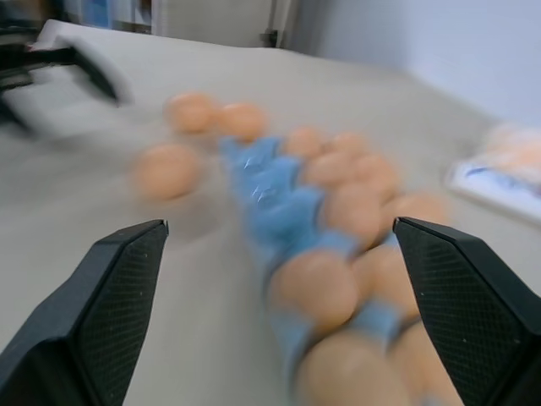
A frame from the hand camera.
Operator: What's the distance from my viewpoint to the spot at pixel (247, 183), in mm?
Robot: It's roughly 254 millimetres from the lens.
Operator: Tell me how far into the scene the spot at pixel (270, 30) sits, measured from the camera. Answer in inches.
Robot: The camera is 40.3 inches from the spot at pixel (270, 30).
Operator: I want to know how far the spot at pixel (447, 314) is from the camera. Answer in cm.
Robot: The spot at pixel (447, 314) sits about 7.6 centimetres away.
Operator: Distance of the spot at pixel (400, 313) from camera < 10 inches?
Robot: yes
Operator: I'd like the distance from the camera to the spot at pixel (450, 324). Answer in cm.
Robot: Maybe 7.6 centimetres.
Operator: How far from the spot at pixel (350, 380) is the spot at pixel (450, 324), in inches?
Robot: My estimate is 3.0 inches.
